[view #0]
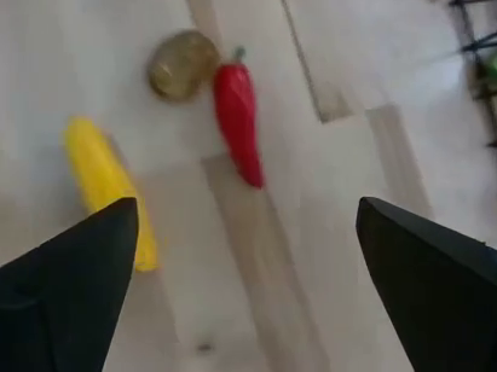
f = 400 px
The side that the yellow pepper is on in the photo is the left.
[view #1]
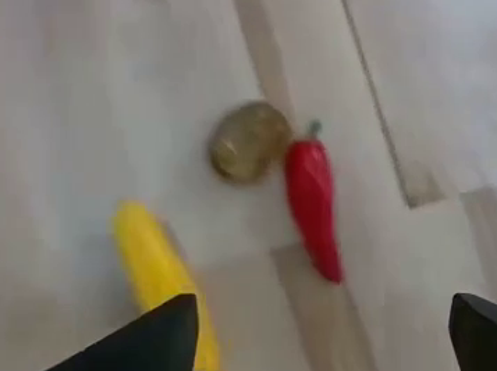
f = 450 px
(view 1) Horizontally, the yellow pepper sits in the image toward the left.
